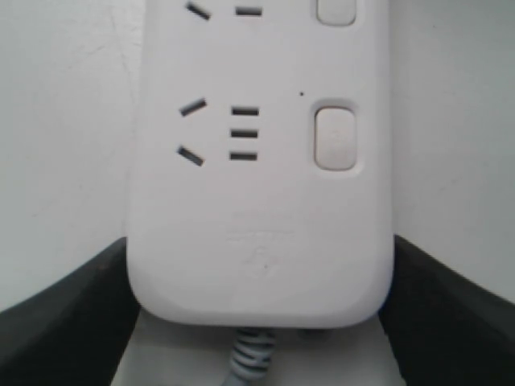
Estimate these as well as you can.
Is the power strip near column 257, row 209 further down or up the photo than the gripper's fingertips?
up
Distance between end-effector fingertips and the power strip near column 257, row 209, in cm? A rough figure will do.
3
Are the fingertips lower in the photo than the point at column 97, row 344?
no
